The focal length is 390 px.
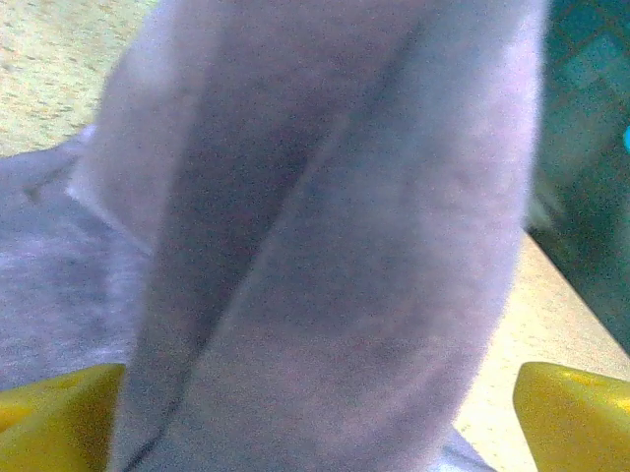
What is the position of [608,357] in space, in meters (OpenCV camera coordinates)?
(0.355, 0.143, 0.463)

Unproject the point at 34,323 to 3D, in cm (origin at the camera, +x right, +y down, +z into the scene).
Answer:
(-9.5, 2.8, 12.9)

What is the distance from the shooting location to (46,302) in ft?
0.441

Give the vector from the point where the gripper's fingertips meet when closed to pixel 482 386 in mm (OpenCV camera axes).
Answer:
(117, 70, 179)

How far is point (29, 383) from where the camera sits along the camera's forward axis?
120mm

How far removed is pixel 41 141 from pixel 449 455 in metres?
0.252

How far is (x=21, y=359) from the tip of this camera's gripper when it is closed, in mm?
100

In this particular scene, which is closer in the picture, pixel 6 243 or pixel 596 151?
pixel 6 243

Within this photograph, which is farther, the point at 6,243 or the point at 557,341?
the point at 557,341

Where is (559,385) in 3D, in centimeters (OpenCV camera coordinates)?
(4.9, 3.0, 7.7)

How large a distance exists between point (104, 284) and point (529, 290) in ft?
1.354

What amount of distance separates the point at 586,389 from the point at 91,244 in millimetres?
167

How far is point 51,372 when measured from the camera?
0.411 feet

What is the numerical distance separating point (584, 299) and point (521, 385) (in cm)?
52.8

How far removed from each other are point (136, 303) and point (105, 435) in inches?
2.99

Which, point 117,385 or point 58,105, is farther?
point 58,105

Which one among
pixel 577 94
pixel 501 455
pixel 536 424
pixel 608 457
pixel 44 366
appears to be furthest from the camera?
pixel 577 94

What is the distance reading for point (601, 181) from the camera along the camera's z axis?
455 mm

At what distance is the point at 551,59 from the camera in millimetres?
433

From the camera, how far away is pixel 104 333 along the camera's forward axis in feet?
0.462

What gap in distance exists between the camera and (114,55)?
0.709ft

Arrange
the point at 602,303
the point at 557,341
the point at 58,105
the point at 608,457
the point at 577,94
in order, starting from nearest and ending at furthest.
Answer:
the point at 608,457 < the point at 58,105 < the point at 557,341 < the point at 577,94 < the point at 602,303

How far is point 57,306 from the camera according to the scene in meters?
0.136

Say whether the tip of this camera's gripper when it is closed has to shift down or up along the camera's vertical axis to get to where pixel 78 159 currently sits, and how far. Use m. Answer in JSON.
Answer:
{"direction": "up", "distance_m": 0.070}

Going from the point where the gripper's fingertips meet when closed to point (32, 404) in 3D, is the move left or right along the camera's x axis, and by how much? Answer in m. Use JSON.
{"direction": "left", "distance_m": 0.055}

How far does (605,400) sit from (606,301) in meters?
0.546

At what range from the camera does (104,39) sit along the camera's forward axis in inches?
8.56
